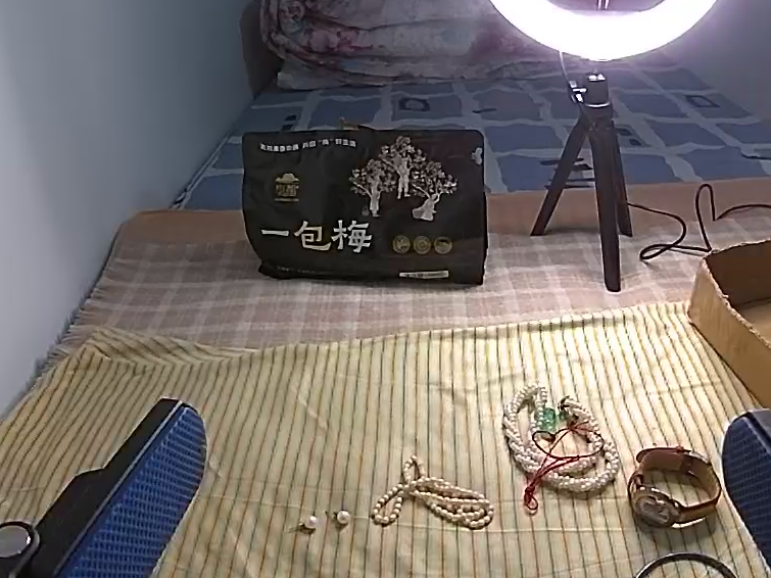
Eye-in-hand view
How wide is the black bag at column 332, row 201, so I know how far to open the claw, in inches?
5.6 in

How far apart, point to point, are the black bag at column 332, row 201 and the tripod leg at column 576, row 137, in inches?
9.7 in

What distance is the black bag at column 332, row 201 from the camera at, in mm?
587 mm

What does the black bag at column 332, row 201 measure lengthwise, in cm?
23.6 cm

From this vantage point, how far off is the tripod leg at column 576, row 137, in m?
0.611 m

